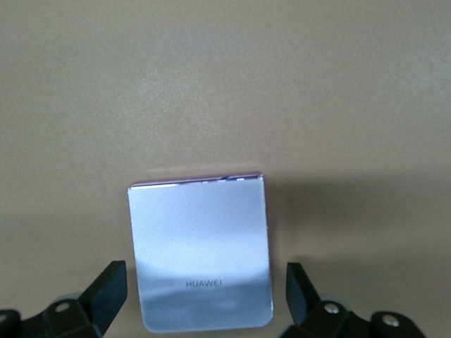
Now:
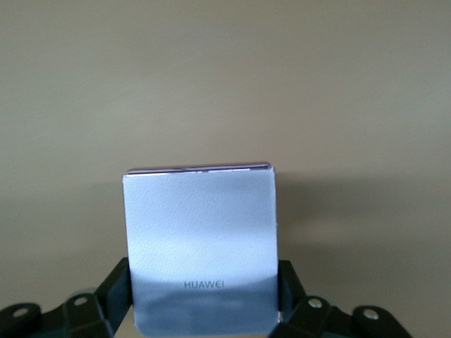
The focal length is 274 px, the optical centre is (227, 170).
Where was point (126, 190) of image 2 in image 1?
moved
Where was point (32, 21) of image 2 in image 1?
out of view
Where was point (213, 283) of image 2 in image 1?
moved
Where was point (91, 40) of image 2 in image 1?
out of view
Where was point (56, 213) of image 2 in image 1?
[155, 78]
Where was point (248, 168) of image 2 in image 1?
moved
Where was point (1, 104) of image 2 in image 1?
out of view
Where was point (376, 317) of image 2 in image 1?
on the gripper
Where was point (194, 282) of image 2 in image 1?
moved
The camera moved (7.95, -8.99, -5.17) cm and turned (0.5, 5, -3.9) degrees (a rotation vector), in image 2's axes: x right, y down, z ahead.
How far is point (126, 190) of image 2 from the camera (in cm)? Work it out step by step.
Match in image 1: it moved, so can't triangulate
Estimated depth ≈ 13.2 cm
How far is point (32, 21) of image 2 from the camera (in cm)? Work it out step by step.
Match in image 1: out of view, so can't triangulate
Estimated depth ≈ 20.2 cm
